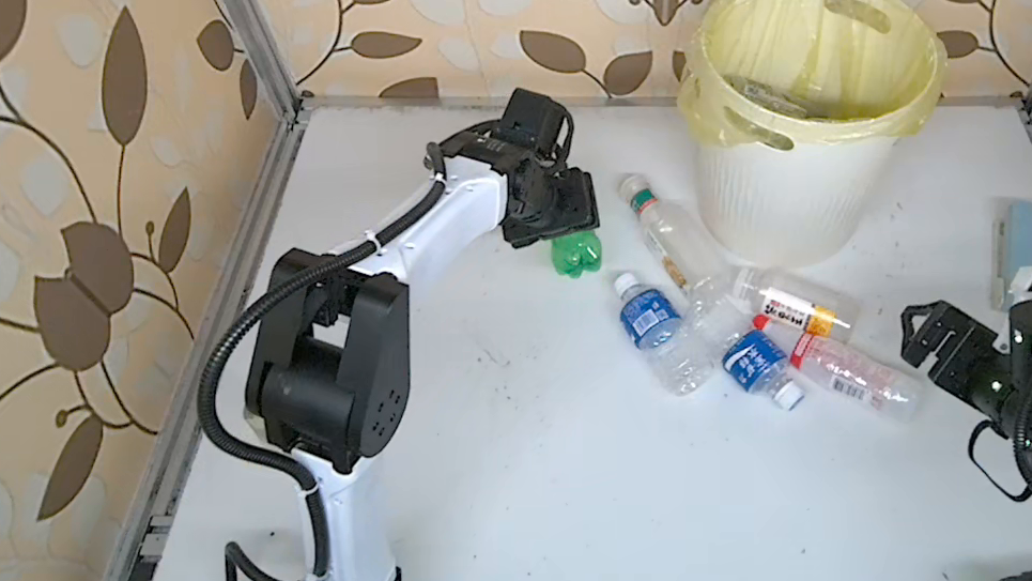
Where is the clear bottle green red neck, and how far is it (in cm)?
(696, 265), 103.5 cm
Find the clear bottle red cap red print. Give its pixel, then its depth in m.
(851, 375), 0.881 m
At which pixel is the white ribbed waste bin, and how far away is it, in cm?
(817, 203), 91.1 cm
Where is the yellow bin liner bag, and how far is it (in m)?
(805, 69), 1.053 m
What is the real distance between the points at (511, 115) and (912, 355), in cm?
43.9
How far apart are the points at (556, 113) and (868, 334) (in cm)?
48.6
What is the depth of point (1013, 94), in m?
1.25
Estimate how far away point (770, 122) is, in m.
0.81
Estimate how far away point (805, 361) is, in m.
0.92
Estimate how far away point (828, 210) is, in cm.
92.3
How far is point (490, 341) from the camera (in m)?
0.97
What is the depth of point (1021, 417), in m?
0.58
